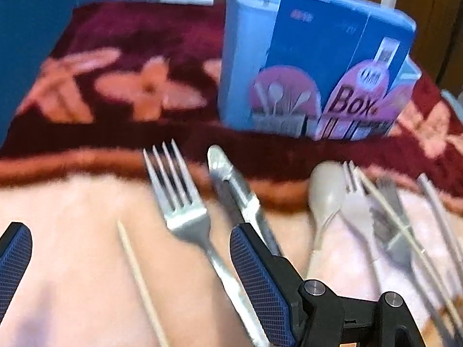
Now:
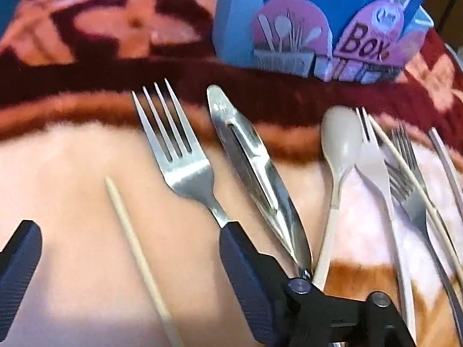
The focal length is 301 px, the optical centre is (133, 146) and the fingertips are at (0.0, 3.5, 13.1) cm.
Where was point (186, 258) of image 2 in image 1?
[183, 290]
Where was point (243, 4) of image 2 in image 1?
[241, 73]
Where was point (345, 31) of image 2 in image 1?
[332, 93]
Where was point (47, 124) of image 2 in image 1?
[68, 173]
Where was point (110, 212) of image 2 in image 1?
[119, 249]
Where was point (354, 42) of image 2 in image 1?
[341, 102]
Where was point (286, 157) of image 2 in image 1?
[275, 208]
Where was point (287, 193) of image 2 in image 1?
[275, 238]
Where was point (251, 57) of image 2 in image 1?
[250, 120]
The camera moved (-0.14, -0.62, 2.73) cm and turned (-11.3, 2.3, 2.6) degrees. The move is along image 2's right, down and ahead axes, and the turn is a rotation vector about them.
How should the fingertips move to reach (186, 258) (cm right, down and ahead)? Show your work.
Match in image 1: (183, 290)
Lens distortion: too large to triangulate
Depth ≈ 12.9 cm
Right of the camera ≈ 2.4 cm
Down from the camera ≈ 5.1 cm
Offset = (right, down, depth) - fingertips = (2.4, 5.1, 12.9) - (0.0, 3.5, 13.1) = (2.4, 1.6, -0.2) cm
Would the fingertips close on that exact spot? maybe
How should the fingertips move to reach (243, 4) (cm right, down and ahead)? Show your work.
Match in image 1: (241, 73)
Lens distortion: too large to triangulate
Depth ≈ 16.4 cm
Right of the camera ≈ 6.8 cm
Down from the camera ≈ -8.9 cm
Offset = (right, down, depth) - fingertips = (6.8, -8.9, 16.4) - (0.0, 3.5, 13.1) = (6.8, -12.4, 3.3) cm
Would the fingertips close on that exact spot? no
